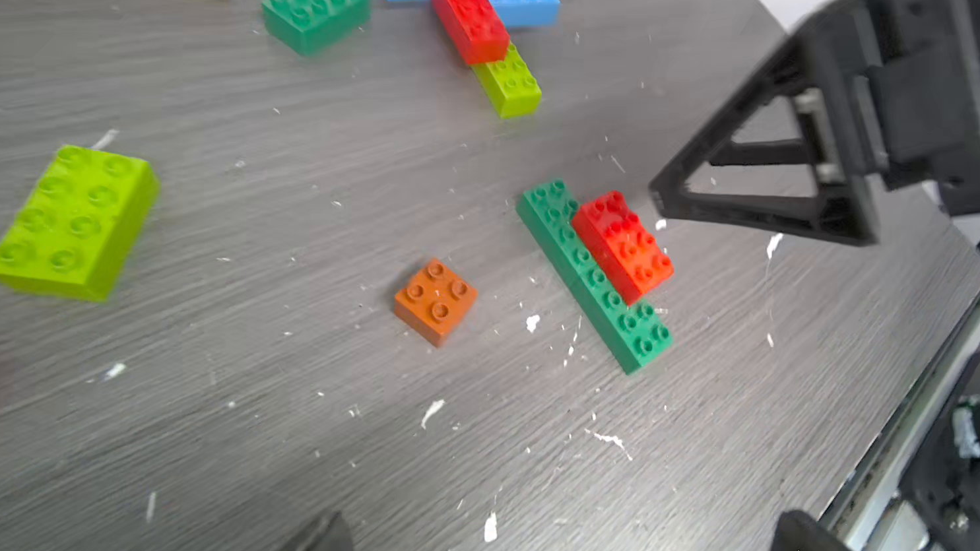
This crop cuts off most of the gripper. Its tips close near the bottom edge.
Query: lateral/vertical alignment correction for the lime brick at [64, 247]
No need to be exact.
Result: left: 207 millimetres / up: 18 millimetres
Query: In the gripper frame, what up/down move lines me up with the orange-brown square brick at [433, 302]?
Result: down: 23 millimetres
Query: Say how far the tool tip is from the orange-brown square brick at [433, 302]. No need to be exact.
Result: 158 millimetres
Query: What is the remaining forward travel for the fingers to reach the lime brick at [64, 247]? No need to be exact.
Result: 111 millimetres
